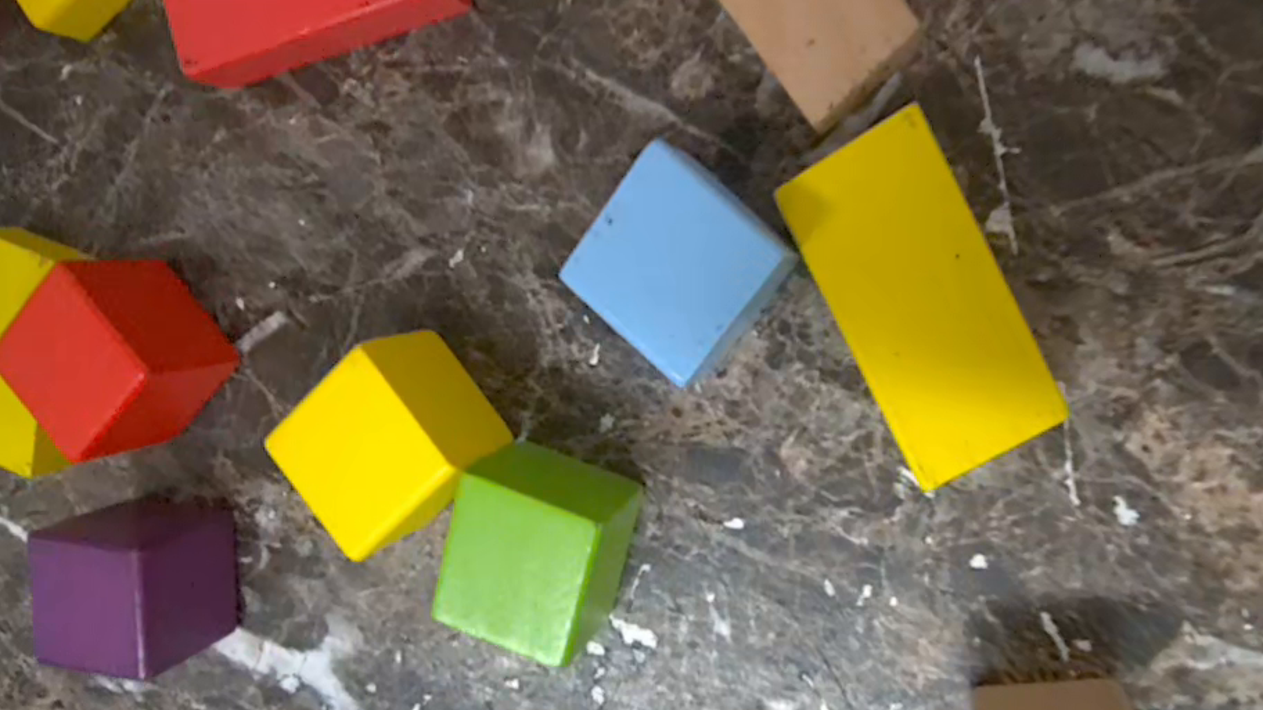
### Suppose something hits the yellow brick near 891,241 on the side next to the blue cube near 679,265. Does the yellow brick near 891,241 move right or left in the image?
right

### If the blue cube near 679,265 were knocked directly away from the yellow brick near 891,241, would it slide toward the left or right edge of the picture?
left

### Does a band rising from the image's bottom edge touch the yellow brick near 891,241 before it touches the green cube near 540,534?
no

